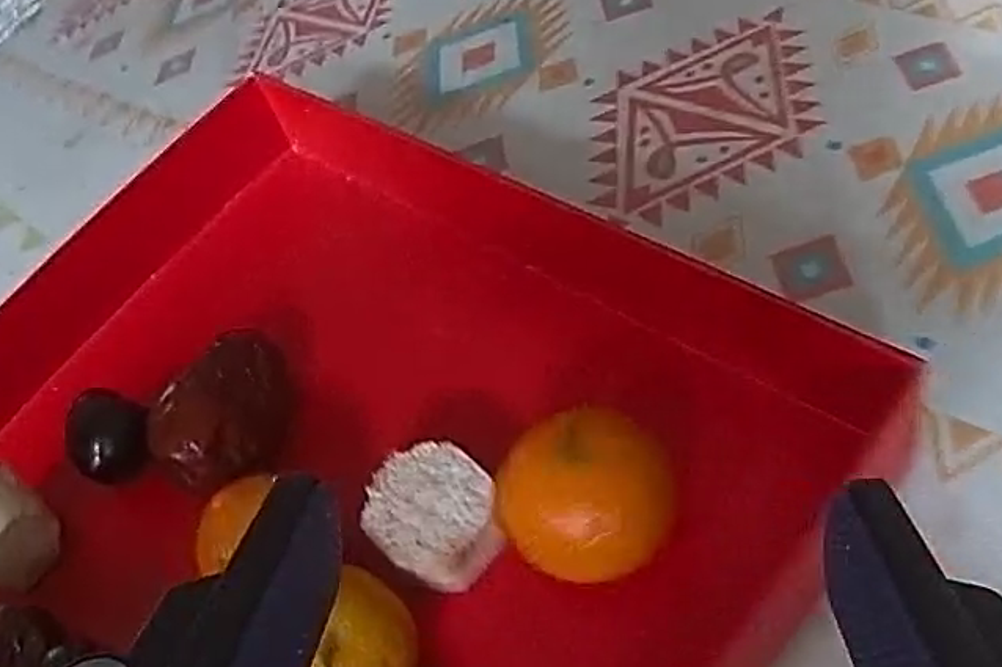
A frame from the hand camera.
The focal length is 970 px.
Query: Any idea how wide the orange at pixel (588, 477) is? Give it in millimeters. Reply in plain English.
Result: For the orange at pixel (588, 477), the width is 36mm.
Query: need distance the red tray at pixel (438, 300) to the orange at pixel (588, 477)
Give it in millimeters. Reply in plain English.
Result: The vector from the red tray at pixel (438, 300) to the orange at pixel (588, 477) has a length of 95mm.
